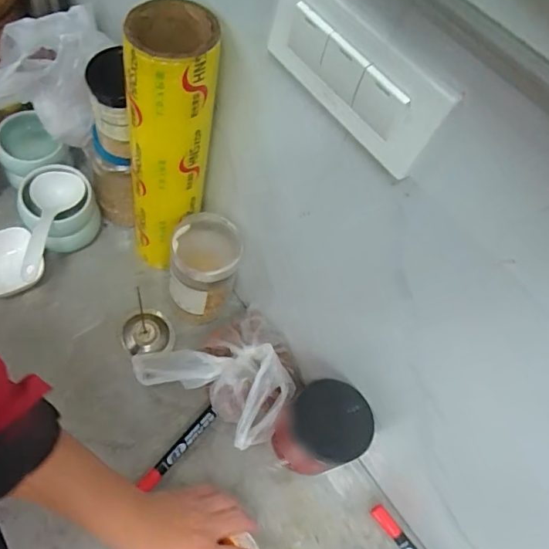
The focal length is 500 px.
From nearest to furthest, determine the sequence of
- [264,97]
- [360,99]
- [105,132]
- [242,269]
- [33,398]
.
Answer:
[360,99]
[33,398]
[264,97]
[105,132]
[242,269]

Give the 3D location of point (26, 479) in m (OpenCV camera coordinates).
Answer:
(-0.206, 0.171, 0.394)

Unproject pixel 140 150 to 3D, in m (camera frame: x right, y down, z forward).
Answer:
(-0.139, -0.130, 0.503)

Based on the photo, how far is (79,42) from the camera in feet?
1.89

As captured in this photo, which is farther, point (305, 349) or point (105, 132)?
point (305, 349)

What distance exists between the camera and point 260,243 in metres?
0.62

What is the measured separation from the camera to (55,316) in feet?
2.11

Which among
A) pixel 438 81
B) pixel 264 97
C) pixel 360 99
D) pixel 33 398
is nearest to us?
pixel 438 81

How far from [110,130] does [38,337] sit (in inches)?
11.23

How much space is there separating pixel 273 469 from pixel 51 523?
26.3 centimetres

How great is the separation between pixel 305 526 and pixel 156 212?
0.41 meters

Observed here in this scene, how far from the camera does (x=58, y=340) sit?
0.63 metres

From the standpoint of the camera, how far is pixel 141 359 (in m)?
0.64

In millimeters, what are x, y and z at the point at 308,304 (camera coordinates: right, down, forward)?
(36, 35, 624)

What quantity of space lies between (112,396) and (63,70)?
16.21 inches

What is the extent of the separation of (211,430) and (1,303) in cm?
32.5

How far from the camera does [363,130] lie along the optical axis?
368 millimetres

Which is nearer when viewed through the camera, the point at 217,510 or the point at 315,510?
the point at 217,510

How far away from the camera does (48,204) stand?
64.2cm

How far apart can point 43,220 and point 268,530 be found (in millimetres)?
463

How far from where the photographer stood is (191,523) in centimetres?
47.4

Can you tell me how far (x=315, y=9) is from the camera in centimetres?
34.7
